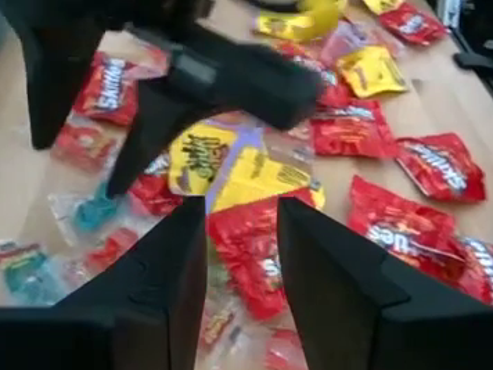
Find: distance between gripper tips and the yellow packet seen at (369, 69). Give it in centimetres. 37.6 cm
Is the separation between the red packet seen at (441, 166) and the tool tip below 20 cm? (yes/no) No
